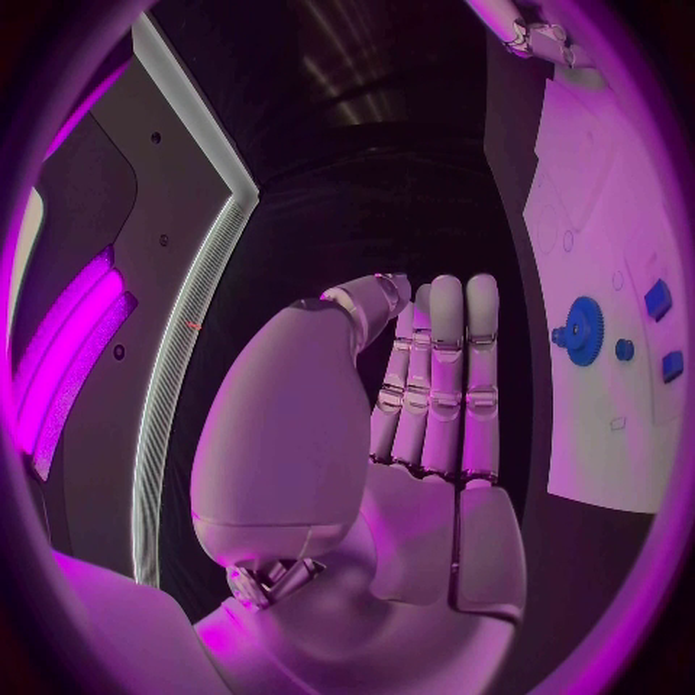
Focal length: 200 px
Q: What is the range offset of the spot at (175, 342) behind the spot at (459, 258), in m? No need to be exact.
A: 0.5m
Q: How far does the camera sit from the spot at (521, 396), in m? No need to be exact.
A: 0.5m
Q: How far are the spot at (223, 285) and the spot at (459, 258) from each other, in m? No need to be exact.
A: 1.7m
Q: Can you tell how far the spot at (178, 301) is from the camera, in m? No need to be exact.
A: 1.3m
Q: Estimate depth: the spot at (314, 136). Give it in m. No need to be exact.
A: 1.2m
Q: What distance is the spot at (380, 212) from the camera at, in m? No need to be exact.
A: 1.0m
Q: How far into the scene is the spot at (223, 285), counting from the camera, in m? No need to be exact.
A: 1.4m
